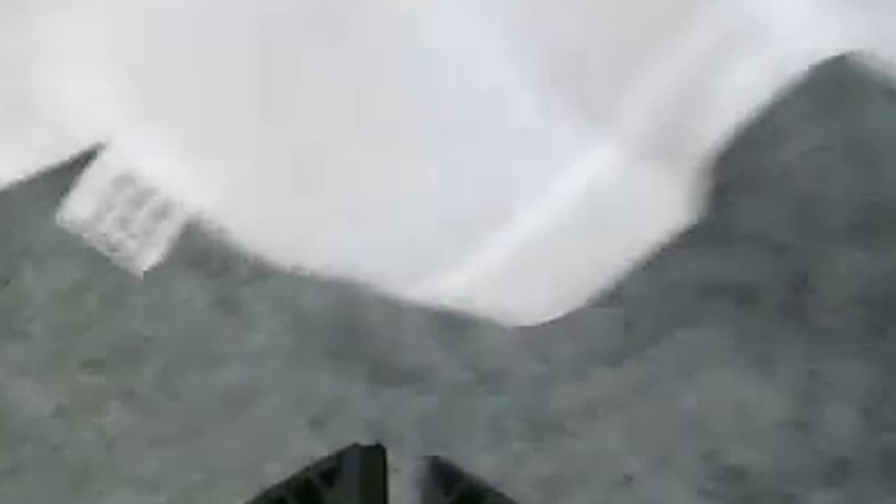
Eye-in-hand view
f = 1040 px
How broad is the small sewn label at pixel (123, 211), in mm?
19 millimetres.

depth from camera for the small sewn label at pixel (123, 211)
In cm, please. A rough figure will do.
18 centimetres.

